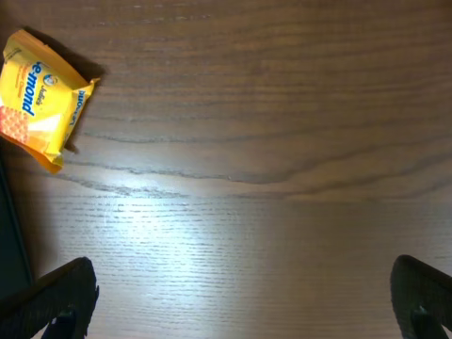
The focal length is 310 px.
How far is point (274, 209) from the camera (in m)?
0.252
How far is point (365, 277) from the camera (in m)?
0.272
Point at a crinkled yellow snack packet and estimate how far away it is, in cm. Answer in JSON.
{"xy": [43, 92], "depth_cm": 20.1}
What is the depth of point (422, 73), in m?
0.211
